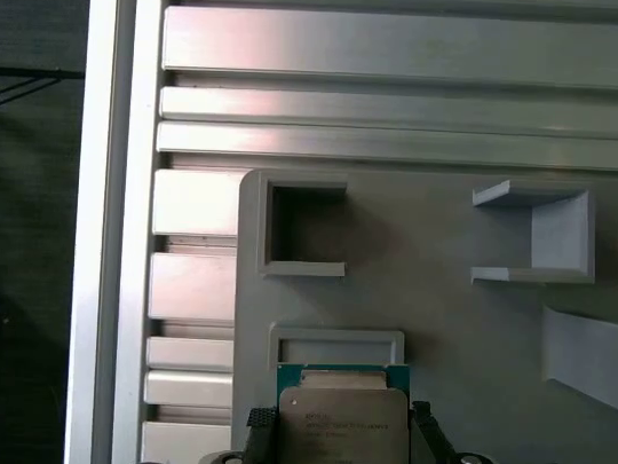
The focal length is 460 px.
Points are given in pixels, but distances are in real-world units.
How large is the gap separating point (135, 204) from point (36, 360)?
1.054m

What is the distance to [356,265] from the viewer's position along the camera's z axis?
0.679 ft

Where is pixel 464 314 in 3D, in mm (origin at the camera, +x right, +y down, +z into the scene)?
(71, 38, 205)

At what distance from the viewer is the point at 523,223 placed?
20.7 centimetres

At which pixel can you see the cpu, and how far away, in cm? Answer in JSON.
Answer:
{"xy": [345, 451], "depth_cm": 14.5}

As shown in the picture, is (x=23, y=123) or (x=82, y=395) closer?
(x=82, y=395)

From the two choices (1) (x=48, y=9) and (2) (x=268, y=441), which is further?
(1) (x=48, y=9)

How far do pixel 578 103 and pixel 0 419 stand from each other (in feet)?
4.227

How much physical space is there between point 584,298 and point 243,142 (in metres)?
0.175

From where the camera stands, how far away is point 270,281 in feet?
0.679

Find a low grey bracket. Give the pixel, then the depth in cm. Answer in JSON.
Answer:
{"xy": [337, 344], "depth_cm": 19.6}

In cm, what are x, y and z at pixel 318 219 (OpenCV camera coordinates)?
(0.5, -0.6, 20.8)

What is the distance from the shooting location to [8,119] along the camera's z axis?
1.106 meters

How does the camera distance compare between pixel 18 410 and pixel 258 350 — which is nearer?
pixel 258 350

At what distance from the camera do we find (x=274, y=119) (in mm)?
220

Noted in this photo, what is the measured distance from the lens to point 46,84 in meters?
1.010

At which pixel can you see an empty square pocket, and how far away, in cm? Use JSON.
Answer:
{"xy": [307, 230], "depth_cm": 20.8}

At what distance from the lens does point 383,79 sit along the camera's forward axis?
22.0cm

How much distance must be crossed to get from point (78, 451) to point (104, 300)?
0.072 metres

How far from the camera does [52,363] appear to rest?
1.055m
